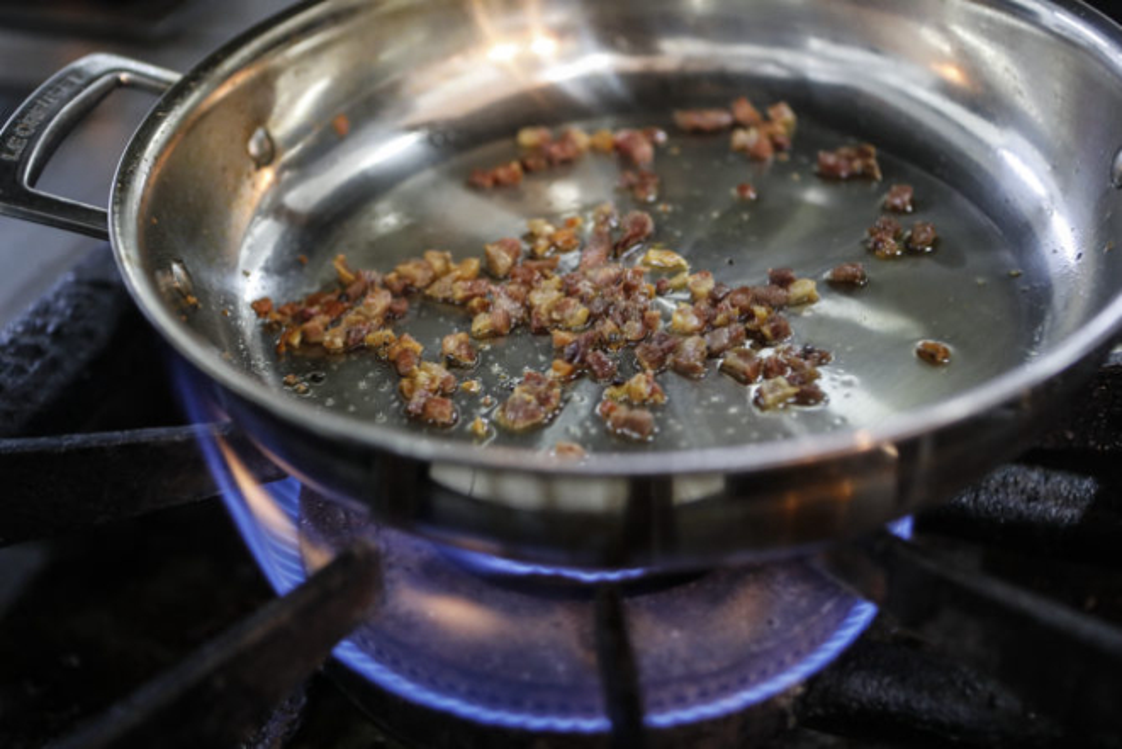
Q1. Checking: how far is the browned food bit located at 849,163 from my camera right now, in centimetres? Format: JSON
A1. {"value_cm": 48.8}

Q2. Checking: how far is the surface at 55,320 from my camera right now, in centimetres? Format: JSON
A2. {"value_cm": 46.4}

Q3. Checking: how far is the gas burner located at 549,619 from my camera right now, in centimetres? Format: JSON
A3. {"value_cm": 38.0}

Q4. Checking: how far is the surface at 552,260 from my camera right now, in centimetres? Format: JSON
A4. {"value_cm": 46.7}

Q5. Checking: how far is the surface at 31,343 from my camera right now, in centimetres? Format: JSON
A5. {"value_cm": 45.7}

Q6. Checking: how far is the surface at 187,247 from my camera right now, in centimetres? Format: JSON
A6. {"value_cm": 45.7}

